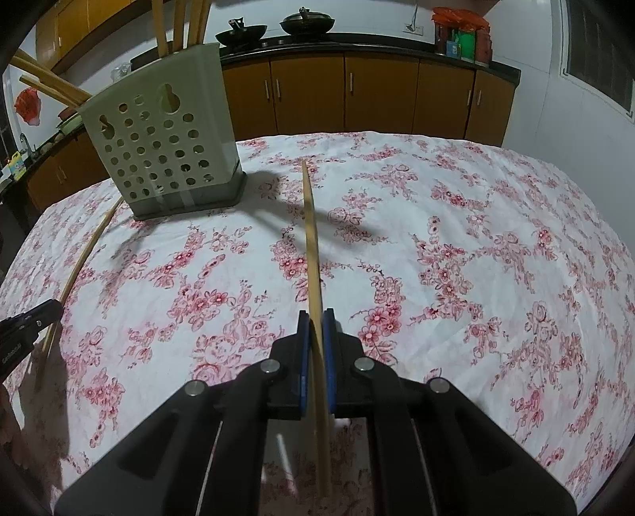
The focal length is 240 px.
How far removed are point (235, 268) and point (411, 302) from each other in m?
0.115

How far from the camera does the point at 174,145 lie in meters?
0.154

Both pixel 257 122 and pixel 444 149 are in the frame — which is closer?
pixel 444 149

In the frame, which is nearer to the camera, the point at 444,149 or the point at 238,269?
the point at 238,269

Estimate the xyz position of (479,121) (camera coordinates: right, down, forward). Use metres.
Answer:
(1.041, -0.879, 1.112)

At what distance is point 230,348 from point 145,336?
6.4 cm

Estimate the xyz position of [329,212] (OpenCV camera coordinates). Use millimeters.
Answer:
(11, -37, 193)

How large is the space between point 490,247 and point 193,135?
0.250 m

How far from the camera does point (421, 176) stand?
22.9 cm

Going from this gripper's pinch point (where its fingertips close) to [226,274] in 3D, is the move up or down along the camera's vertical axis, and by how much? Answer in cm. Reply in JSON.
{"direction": "up", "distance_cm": 2.6}

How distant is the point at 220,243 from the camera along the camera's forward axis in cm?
17.5

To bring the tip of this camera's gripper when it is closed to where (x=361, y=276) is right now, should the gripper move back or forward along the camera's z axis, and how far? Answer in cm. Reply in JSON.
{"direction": "forward", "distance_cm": 2.1}

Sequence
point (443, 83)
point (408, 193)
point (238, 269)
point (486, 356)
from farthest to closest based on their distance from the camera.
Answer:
point (443, 83)
point (408, 193)
point (238, 269)
point (486, 356)

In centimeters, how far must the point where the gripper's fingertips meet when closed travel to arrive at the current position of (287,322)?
1.7

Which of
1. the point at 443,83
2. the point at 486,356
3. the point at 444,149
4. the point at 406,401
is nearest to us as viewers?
the point at 406,401

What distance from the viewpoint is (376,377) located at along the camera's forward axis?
7.2 centimetres

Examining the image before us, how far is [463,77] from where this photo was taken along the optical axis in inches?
35.79

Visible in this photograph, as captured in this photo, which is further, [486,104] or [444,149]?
[486,104]

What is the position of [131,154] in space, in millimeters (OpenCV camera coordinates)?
(-158, -89, 151)

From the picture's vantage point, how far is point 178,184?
0.183 meters

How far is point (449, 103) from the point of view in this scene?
41.50 inches

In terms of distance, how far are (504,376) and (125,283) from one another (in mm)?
272

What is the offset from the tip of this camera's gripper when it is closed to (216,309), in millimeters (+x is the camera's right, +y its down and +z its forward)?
(-62, -6, 9)

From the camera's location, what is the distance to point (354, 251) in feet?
0.538

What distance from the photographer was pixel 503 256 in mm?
152

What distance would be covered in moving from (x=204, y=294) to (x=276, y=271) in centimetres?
5.1

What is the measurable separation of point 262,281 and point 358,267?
61mm
